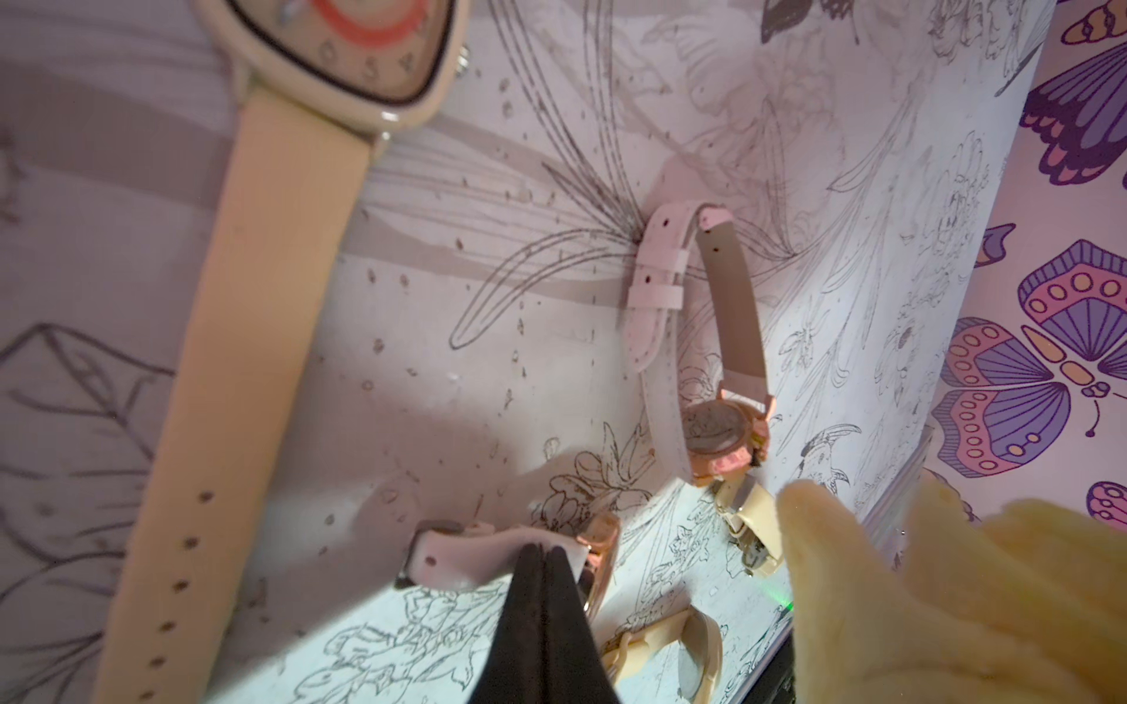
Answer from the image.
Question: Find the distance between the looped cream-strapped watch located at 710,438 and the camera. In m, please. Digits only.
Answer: 0.122

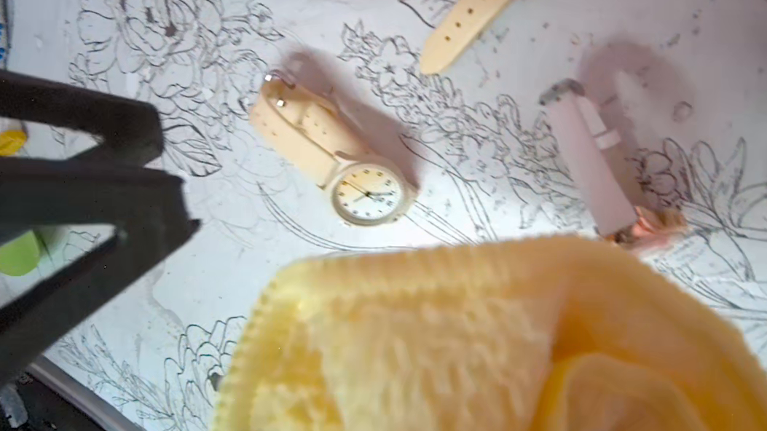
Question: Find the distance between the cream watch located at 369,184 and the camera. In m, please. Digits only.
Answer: 0.201

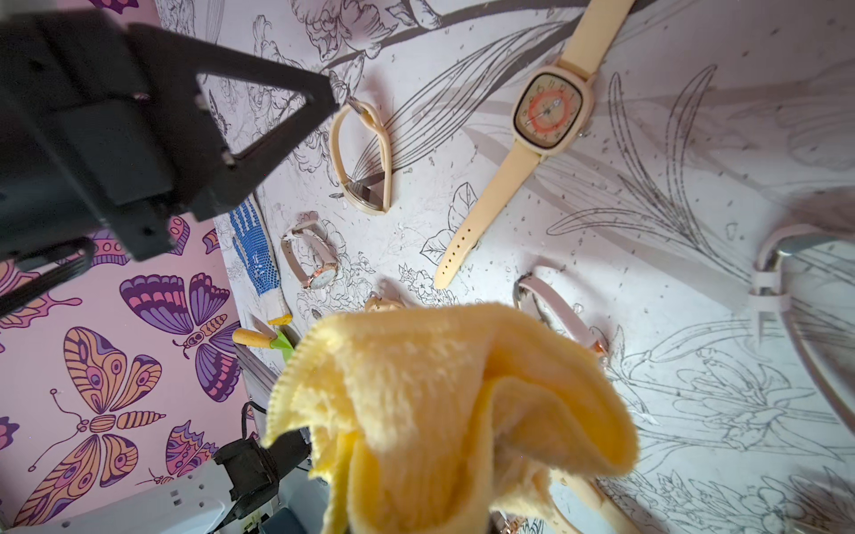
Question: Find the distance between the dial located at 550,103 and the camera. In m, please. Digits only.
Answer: 0.141

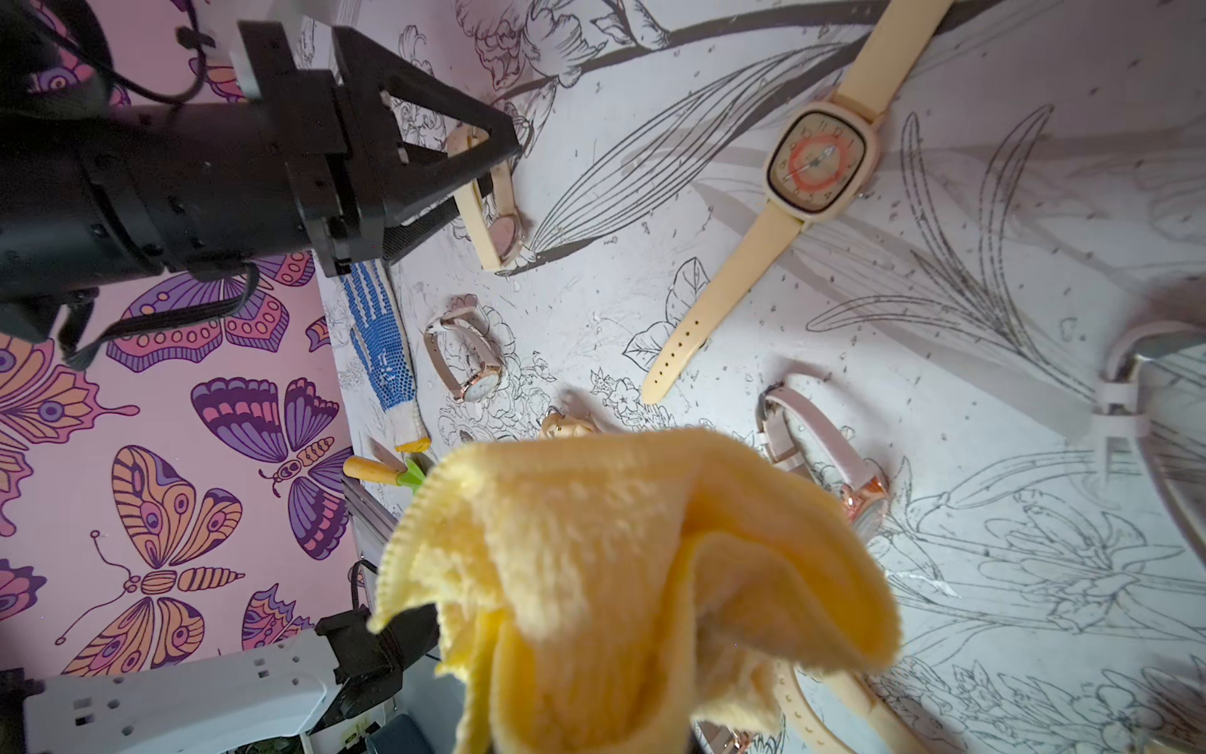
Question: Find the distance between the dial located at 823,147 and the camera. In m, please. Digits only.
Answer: 0.147

